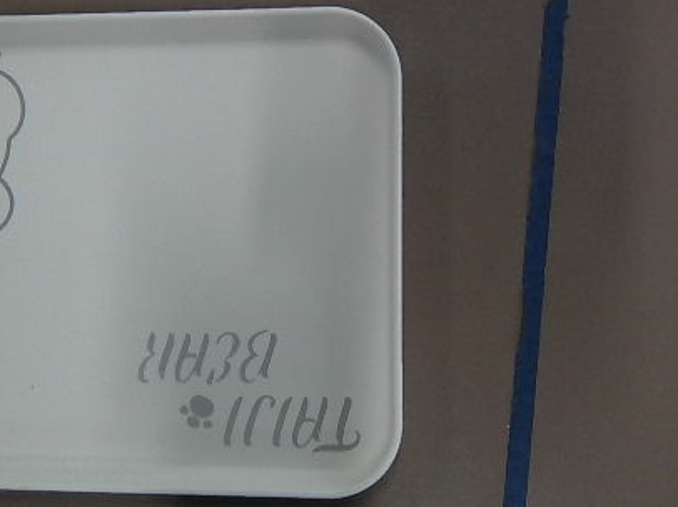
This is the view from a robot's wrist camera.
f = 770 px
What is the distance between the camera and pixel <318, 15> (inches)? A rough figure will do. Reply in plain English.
The distance between the lens and pixel <318, 15> is 14 inches.
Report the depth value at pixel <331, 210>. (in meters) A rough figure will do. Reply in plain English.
The camera sees pixel <331, 210> at a depth of 0.36 meters.
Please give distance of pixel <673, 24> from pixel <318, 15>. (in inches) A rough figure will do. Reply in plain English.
The 3D distance between pixel <673, 24> and pixel <318, 15> comes to 6 inches.
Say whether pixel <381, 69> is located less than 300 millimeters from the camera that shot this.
no
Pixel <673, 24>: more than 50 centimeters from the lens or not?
no
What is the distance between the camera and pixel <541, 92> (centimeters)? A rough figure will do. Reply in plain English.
Pixel <541, 92> lies at roughly 35 centimeters from the camera.
